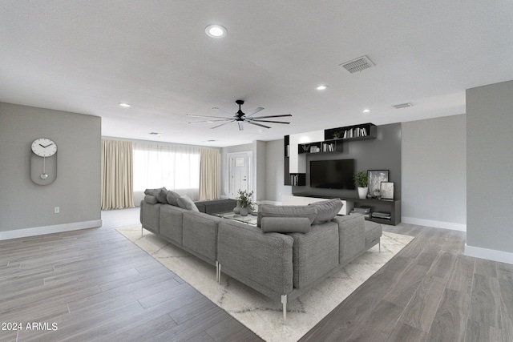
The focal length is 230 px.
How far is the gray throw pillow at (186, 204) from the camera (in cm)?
347.4
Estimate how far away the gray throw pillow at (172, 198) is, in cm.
374.8
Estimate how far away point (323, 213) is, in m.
2.475
